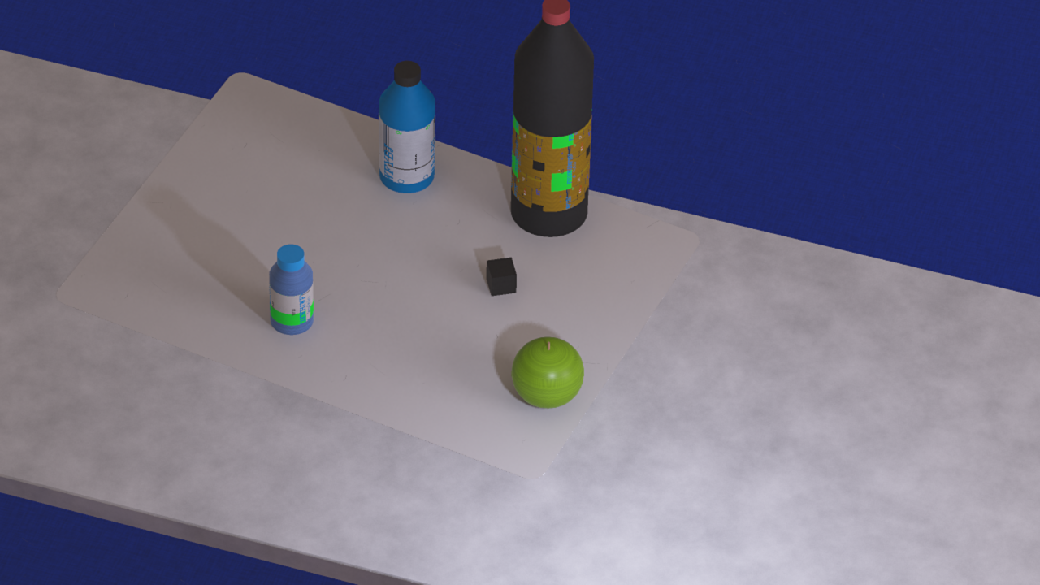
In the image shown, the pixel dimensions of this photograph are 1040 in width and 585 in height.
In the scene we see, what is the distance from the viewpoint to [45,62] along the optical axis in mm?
5526

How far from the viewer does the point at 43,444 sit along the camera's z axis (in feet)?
16.719

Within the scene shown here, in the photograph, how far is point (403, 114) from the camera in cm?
530.0

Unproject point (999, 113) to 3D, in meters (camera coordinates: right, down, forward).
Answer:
(0.691, -0.258, 6.799)

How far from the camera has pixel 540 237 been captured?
17.503ft

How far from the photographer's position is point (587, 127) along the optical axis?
524.5cm

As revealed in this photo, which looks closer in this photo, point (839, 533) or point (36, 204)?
point (839, 533)

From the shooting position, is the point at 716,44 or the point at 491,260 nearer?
the point at 491,260

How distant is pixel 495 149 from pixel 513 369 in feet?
5.342

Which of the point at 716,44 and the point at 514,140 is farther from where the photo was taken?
the point at 716,44

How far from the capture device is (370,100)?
6792 mm

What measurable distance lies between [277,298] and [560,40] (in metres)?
0.421

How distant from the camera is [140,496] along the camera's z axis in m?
5.045

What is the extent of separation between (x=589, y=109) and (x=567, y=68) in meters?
0.081

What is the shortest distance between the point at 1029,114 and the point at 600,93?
24.41 inches

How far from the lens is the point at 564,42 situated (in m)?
5.159

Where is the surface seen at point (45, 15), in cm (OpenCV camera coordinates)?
(-69.5, -40.6, 690.7)
